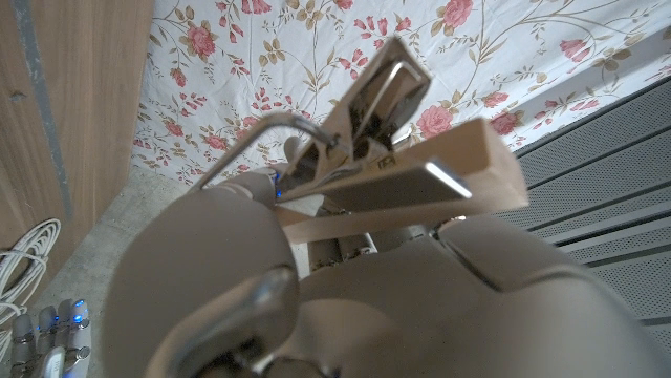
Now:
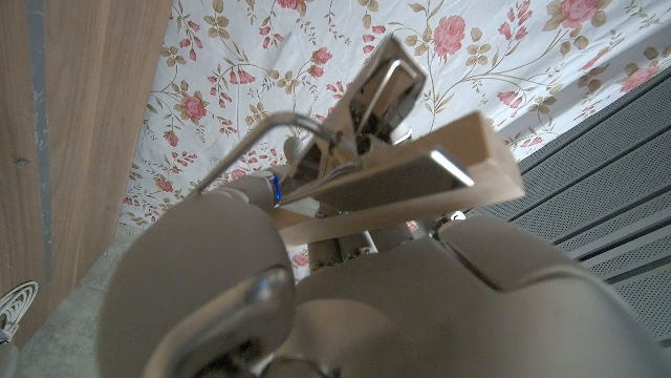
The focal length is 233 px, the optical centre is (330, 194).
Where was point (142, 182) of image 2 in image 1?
[151, 123]
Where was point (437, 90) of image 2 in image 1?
[487, 34]
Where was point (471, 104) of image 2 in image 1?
[524, 55]
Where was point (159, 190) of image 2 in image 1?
[170, 134]
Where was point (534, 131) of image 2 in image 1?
[591, 92]
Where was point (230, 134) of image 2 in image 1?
[241, 76]
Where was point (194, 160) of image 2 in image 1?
[204, 103]
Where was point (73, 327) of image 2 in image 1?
[99, 260]
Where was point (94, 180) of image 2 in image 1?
[101, 119]
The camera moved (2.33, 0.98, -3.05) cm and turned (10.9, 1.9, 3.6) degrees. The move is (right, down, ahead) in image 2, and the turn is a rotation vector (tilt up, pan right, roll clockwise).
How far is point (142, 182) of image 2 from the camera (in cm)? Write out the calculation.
Same point in image 1: (151, 123)
Lens distortion: small
Corrected for the turn = (151, 123) rotated by (-10.9, -1.9, -3.6) degrees = (142, 179)
Disparity in y = 179 - 182 = -3 px, too small to triangulate
Estimated depth: about 73.5 cm
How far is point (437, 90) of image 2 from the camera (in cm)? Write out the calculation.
Same point in image 1: (487, 34)
Lens distortion: small, but non-square pixels can throw off triangulation
Estimated depth: about 52.2 cm
